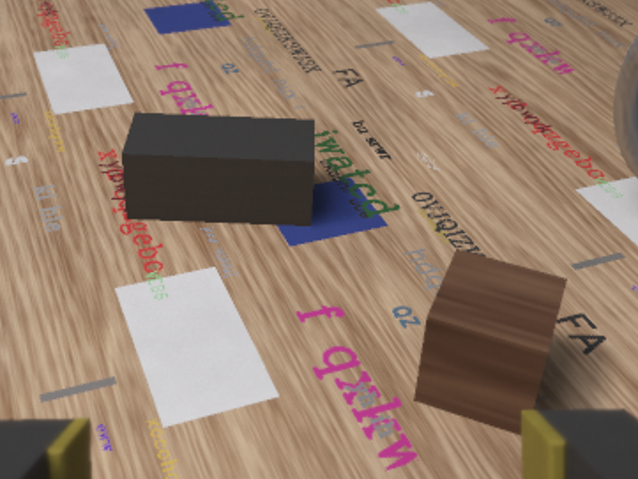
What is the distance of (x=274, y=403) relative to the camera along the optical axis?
278 mm

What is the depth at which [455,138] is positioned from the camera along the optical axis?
0.405 meters

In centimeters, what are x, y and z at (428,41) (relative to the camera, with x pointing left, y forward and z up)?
(-5.8, 48.3, 10.4)

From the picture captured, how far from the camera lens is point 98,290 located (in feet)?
1.028

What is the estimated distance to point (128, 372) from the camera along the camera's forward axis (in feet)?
0.934

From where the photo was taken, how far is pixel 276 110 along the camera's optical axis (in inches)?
16.41

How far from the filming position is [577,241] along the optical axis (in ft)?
1.149

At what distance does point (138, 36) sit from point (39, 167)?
0.418 feet

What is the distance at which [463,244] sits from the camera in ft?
1.131

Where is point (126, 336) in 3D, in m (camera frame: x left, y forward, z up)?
(0.062, 0.297, -0.031)

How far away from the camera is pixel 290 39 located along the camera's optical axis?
47.6 cm

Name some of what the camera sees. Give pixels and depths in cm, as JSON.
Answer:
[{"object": "block", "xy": [488, 340], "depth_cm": 25.8}]
